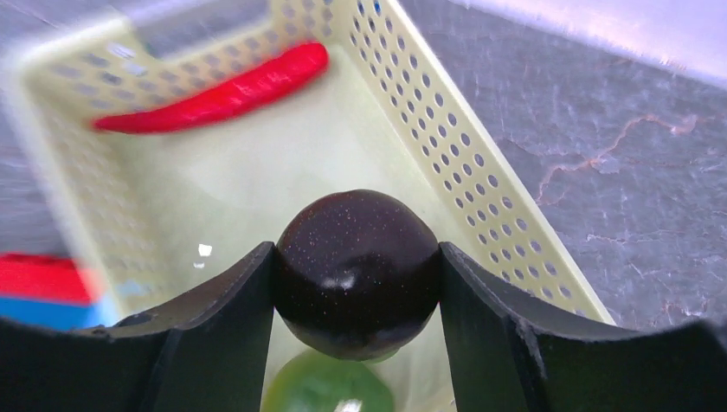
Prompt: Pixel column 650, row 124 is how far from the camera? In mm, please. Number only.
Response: 339

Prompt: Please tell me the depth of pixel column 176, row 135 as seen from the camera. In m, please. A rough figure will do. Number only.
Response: 0.27

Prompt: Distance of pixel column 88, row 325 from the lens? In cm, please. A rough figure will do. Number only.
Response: 21

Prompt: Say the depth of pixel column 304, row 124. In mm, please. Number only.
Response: 286

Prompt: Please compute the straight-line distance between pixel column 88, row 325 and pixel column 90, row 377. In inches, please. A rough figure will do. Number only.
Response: 8

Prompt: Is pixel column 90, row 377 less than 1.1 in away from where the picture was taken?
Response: Nope

